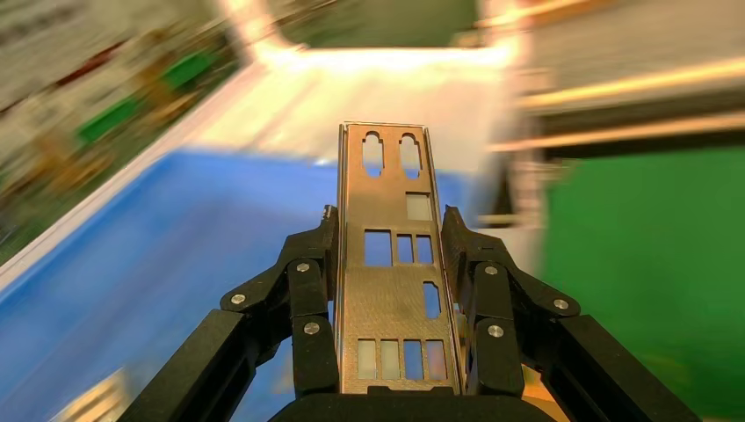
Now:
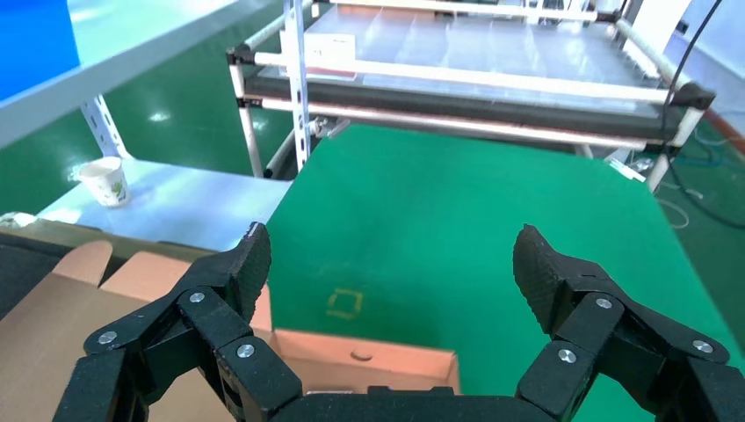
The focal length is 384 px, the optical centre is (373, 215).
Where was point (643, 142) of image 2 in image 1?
out of view
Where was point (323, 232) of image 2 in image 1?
[599, 290]
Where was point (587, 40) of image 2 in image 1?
out of view
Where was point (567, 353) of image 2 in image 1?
on the gripper
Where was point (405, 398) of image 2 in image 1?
on the gripper
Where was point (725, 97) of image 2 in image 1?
out of view
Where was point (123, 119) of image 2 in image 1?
hidden
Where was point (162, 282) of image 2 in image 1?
hidden
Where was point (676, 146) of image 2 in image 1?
out of view
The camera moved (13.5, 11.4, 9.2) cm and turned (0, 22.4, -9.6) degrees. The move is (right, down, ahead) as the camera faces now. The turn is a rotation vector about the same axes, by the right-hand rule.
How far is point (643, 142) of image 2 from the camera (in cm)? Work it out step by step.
In image 1: out of view, so can't triangulate
Depth ≈ 84.3 cm
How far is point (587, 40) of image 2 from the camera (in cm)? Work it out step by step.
In image 1: out of view, so can't triangulate
Depth ≈ 117.0 cm
